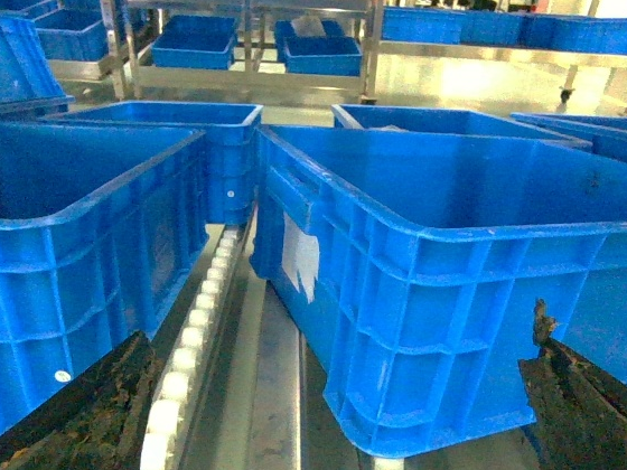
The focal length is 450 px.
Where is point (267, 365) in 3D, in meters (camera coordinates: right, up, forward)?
(-0.039, -0.110, 0.378)

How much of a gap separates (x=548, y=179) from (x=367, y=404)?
1.603 feet

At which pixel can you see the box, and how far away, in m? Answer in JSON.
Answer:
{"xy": [468, 276], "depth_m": 0.244}

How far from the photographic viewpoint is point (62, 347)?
28.1 centimetres

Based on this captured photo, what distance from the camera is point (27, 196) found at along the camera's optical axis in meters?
0.657

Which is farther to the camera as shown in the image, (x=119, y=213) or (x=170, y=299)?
(x=170, y=299)

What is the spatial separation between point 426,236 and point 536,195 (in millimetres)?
506

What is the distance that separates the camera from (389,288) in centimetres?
25.8

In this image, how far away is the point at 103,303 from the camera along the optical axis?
0.309m

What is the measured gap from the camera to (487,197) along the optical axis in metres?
0.667

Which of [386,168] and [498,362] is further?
[386,168]

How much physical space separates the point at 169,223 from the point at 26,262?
0.231 metres

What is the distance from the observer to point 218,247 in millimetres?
679

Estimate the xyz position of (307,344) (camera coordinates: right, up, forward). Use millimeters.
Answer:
(-6, -103, 424)

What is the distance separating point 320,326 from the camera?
36.3 cm

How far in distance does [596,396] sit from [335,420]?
0.285 m

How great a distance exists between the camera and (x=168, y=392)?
0.371 metres

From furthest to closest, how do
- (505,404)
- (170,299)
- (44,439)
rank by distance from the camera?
1. (170,299)
2. (505,404)
3. (44,439)

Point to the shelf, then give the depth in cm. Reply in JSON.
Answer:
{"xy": [268, 398], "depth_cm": 33.9}
